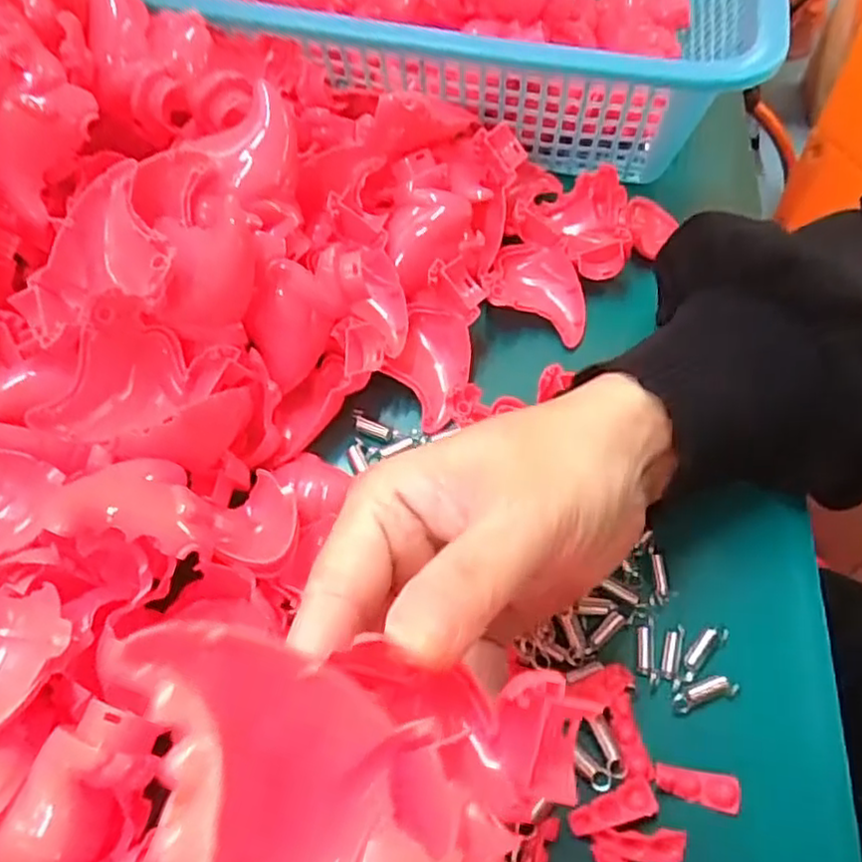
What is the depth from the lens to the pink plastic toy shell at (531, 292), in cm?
36.1
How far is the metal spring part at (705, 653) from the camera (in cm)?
26.5
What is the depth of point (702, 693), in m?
0.255
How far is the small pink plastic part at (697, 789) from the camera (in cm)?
24.3
